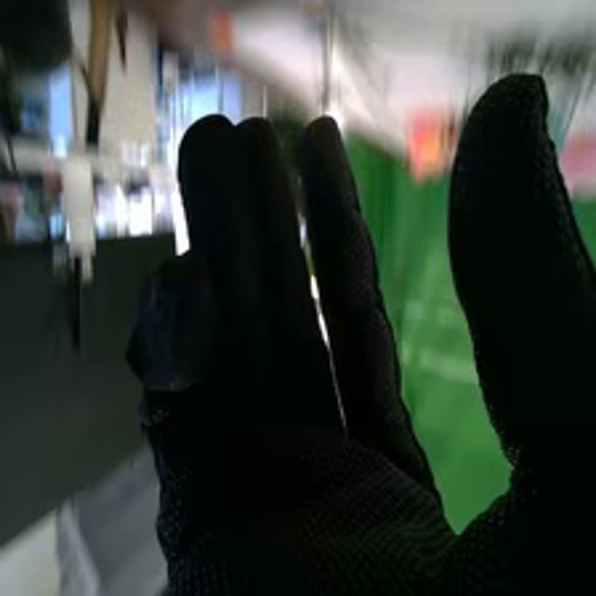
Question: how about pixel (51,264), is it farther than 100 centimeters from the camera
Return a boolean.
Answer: False

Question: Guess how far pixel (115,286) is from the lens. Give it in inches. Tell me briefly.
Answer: The distance from the camera to pixel (115,286) is 30.3 inches.

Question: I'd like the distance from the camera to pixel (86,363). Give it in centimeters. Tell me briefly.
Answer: Seen from the camera, pixel (86,363) lies at a depth of 71.6 centimeters.

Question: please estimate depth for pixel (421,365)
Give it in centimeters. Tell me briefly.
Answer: Pixel (421,365) appears at a camera distance of 140.4 centimeters.

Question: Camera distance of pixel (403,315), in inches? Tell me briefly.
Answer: In camera coordinates, pixel (403,315) has a depth of 56.4 inches.

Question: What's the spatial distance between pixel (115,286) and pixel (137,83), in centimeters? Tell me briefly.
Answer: distance from pixel (115,286) to pixel (137,83) is roughly 150.9 centimeters

